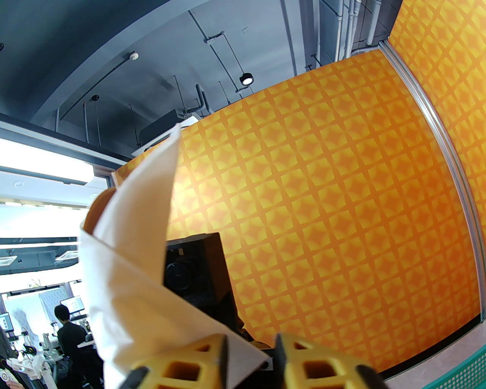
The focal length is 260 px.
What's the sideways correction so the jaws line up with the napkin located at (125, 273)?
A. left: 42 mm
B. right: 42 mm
A
